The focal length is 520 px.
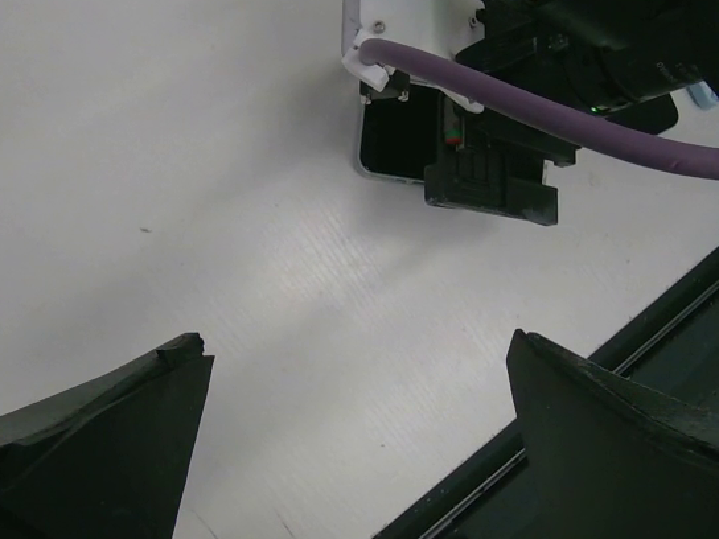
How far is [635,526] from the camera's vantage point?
81mm

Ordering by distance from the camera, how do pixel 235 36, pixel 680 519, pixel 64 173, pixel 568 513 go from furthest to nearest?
pixel 235 36, pixel 64 173, pixel 568 513, pixel 680 519

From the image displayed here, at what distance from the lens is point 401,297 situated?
0.389 metres

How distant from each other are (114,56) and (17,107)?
0.235 feet

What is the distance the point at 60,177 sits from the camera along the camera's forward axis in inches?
13.65

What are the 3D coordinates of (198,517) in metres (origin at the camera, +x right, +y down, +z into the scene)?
(-0.110, 0.170, 0.350)

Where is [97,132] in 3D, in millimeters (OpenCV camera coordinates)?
(-179, -93, 353)

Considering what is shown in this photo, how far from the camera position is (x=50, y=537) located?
0.073 m

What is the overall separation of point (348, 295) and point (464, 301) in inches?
3.59

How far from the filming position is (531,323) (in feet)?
1.344

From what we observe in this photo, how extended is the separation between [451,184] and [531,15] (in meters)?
0.093

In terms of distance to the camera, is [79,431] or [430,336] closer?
[79,431]

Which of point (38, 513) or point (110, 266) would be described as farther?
point (110, 266)

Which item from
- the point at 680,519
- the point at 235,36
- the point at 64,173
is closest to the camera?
the point at 680,519

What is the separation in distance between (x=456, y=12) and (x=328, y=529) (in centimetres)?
34.2

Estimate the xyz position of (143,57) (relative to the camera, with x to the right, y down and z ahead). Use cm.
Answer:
(-15.1, -14.8, 36.2)

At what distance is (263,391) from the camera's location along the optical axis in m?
0.365

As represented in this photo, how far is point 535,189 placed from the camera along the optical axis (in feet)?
1.037

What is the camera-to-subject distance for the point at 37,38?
350 millimetres

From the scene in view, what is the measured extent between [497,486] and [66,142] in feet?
1.319

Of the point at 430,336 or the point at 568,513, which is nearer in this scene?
the point at 568,513

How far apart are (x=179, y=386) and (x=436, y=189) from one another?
19.0 cm

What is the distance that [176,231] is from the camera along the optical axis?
359 millimetres
